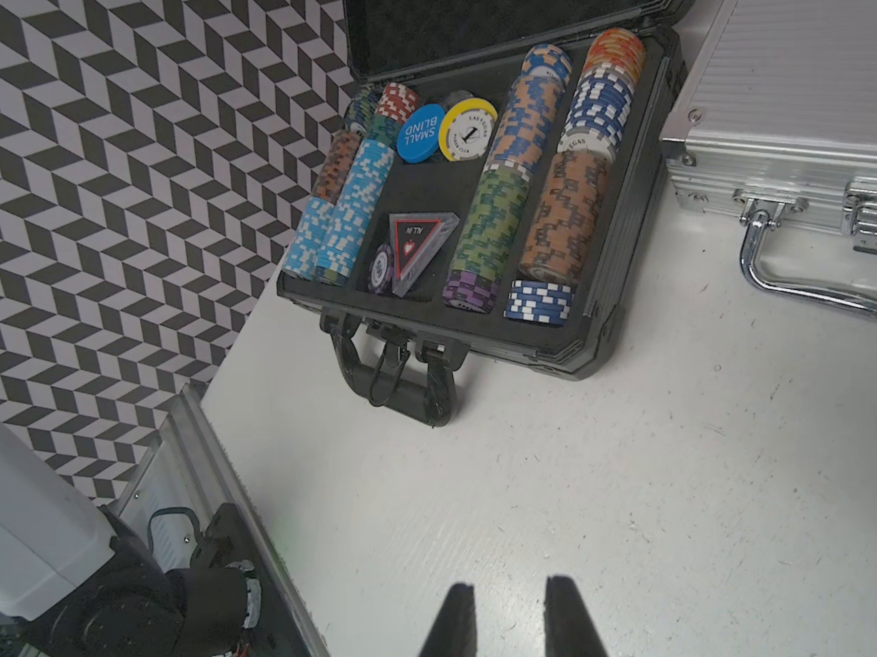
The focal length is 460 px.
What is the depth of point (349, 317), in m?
0.351
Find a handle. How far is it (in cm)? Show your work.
Pixel: (427, 402)
Edges: (372, 404), (399, 331)
Size in pixels = √((399 - 372)² + (404 - 331)²) = 78 px
Physical size ≈ 5.8 cm
Depth = focal length · physical size / size in pixels = 460 · 5.8 / 78 = 34.2 cm
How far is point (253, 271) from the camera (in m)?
0.552
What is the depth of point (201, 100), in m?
0.460
